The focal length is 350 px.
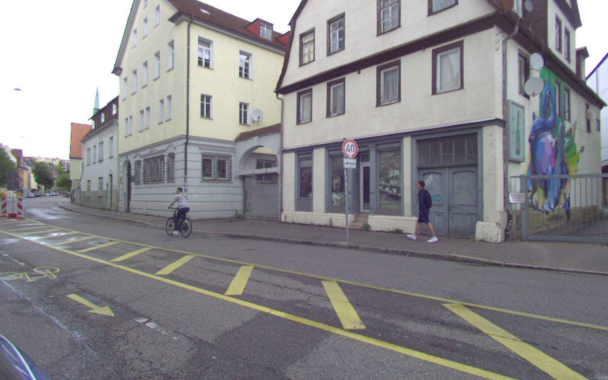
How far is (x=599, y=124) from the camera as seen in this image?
68.1 feet

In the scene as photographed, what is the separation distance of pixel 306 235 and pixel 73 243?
746 cm

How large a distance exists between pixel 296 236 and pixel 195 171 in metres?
9.51

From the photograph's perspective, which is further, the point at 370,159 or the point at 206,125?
the point at 206,125

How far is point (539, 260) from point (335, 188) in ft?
28.1

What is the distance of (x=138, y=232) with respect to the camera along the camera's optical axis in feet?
48.3

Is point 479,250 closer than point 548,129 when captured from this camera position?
Yes

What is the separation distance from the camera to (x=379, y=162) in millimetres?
13781

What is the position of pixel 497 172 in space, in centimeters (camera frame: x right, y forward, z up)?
(582, 1055, 53)

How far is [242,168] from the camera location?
2104 centimetres

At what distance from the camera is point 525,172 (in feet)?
39.8

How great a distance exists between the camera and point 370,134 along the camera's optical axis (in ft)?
45.4

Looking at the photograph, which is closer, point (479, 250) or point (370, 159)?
point (479, 250)

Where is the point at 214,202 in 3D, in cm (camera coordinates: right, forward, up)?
(-522, 2012, -71)

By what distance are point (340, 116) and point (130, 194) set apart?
61.7 ft

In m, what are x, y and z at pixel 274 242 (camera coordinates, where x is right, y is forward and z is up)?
(-1.02, 11.89, -1.76)

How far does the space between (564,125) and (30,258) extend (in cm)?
1989

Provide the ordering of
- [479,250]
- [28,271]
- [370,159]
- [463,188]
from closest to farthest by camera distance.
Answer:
1. [28,271]
2. [479,250]
3. [463,188]
4. [370,159]

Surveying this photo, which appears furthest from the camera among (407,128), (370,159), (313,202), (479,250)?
(313,202)

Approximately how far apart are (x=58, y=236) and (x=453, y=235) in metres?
13.8

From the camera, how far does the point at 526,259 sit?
825cm

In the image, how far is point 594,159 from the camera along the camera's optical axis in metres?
19.4

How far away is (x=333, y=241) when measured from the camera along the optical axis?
11.1 m
